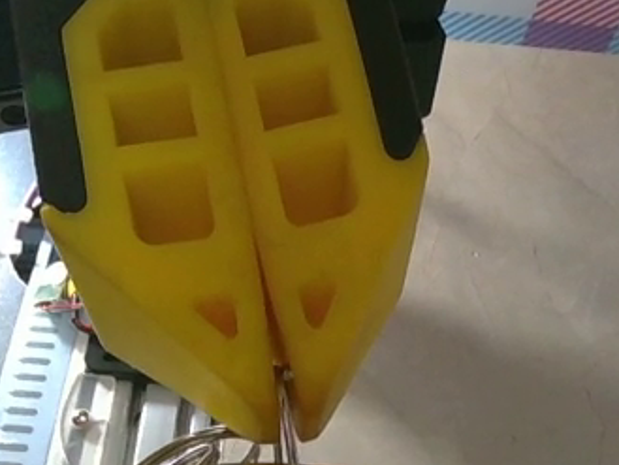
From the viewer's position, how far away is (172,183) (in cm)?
9.3

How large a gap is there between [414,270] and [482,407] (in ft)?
0.349

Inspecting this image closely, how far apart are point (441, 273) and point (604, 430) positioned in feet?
0.468

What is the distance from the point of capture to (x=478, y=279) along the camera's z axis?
519 millimetres

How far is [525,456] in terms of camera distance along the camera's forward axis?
0.443 metres

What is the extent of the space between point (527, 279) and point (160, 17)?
1.511ft

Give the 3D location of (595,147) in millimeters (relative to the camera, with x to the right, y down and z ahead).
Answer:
(233, -69, 610)

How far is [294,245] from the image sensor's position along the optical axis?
0.296 ft

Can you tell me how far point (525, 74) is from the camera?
65.7cm

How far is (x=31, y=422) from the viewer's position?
42.4 centimetres

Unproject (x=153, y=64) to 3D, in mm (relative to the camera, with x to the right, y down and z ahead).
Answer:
(-20, -22, 95)

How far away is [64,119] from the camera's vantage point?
0.304 feet

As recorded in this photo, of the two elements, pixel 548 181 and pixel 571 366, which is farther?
pixel 548 181

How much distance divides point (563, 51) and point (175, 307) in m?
0.667

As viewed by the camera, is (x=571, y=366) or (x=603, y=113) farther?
(x=603, y=113)

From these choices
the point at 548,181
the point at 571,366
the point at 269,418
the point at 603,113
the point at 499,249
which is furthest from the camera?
the point at 603,113

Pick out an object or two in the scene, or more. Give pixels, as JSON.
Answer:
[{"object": "keyring", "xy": [174, 464]}]

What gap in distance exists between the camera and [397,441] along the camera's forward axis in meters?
0.441
